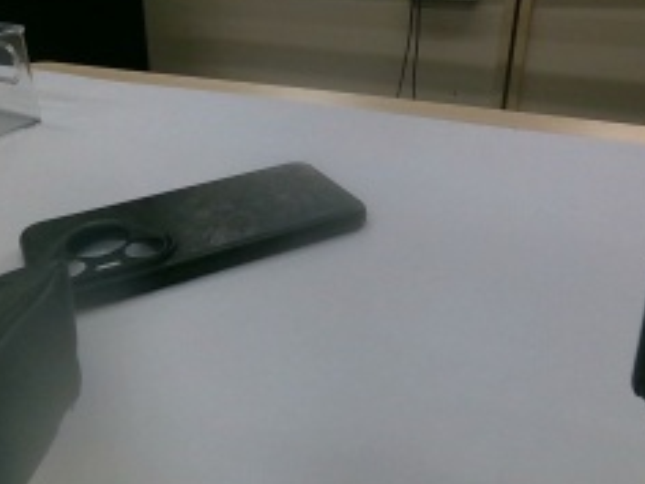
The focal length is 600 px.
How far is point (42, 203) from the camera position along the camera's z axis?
1.119 feet

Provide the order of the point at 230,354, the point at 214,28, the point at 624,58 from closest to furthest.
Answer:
1. the point at 230,354
2. the point at 624,58
3. the point at 214,28

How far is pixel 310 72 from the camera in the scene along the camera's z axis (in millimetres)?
1673

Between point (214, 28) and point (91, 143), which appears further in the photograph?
point (214, 28)

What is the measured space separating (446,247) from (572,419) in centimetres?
11.2

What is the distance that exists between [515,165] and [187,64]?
63.11 inches

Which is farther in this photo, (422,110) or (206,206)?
(422,110)

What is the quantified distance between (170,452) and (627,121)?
5.064 feet

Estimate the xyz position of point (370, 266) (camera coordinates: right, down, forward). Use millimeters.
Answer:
(22, 12, 279)

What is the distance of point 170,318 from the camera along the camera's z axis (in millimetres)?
248

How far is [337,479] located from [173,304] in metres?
0.112

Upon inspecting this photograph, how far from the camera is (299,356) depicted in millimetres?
226

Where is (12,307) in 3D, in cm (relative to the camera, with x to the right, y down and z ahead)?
(-4.0, 0.8, 7.5)

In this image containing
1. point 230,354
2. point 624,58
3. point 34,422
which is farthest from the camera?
point 624,58

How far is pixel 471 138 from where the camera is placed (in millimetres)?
413

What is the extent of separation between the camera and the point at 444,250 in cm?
29.0

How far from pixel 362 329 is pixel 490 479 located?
7.9 centimetres

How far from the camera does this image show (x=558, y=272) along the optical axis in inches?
10.68

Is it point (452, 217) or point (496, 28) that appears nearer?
point (452, 217)

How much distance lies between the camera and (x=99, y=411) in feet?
0.666

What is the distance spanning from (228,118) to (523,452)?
344 millimetres

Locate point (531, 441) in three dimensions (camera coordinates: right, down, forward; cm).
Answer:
(6.6, 6.3, 19.0)

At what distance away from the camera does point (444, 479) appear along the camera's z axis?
0.179 m
